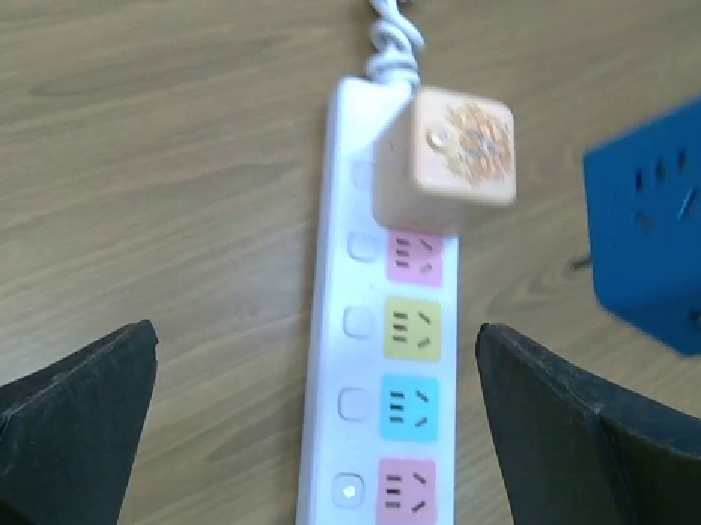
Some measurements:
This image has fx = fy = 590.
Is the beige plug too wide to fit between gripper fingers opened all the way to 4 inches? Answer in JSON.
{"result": false}
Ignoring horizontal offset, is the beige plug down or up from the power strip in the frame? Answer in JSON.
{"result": "up"}
